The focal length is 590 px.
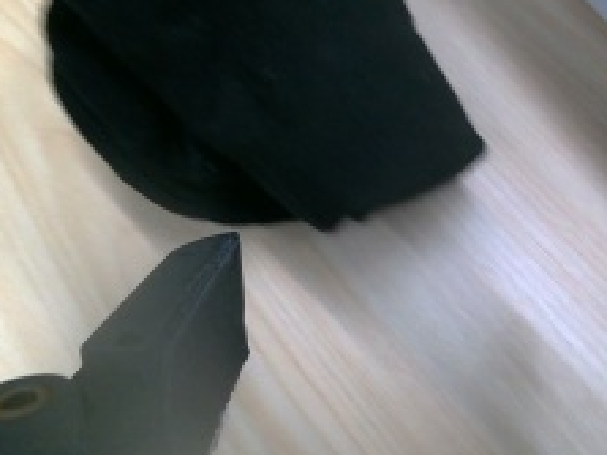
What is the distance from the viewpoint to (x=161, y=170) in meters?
0.16

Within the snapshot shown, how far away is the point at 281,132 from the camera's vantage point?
0.16m

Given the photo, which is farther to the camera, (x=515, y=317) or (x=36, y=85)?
(x=36, y=85)

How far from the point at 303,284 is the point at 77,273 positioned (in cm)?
6.0

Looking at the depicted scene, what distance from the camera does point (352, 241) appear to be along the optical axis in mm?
154

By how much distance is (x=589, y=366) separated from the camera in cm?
13.7

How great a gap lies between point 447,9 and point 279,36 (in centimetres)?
4.9

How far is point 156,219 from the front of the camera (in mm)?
164

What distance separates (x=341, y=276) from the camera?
0.15 meters

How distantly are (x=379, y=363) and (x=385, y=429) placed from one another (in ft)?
0.05

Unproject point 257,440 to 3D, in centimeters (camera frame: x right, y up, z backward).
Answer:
(-1.1, -5.1, -14.5)

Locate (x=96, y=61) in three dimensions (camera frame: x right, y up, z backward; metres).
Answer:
(-0.056, 0.046, -0.171)

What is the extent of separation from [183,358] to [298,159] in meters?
0.09

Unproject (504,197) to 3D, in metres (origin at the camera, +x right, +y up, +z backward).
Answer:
(0.053, 0.008, -0.151)

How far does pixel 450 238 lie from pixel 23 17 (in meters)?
0.14

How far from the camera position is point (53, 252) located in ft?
0.55

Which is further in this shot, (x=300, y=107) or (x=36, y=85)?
(x=36, y=85)

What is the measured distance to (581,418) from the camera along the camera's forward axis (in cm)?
13.4

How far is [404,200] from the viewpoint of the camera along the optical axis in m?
0.15

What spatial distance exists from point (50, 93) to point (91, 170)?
27 millimetres

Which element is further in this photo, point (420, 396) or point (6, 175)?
point (6, 175)
